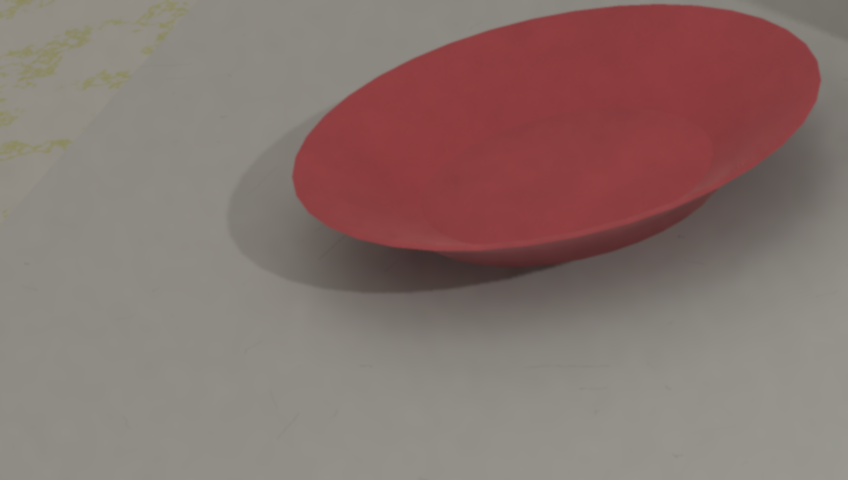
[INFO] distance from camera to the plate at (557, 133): 34 inches
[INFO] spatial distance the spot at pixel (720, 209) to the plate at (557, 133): 3 inches
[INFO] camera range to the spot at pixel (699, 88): 34 inches
